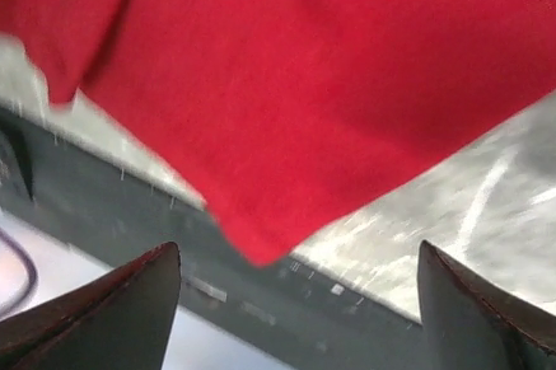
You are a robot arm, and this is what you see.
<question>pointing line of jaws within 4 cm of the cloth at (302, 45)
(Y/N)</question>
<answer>Y</answer>
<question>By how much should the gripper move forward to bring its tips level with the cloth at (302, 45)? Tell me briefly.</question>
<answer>That'd be 7 cm.</answer>
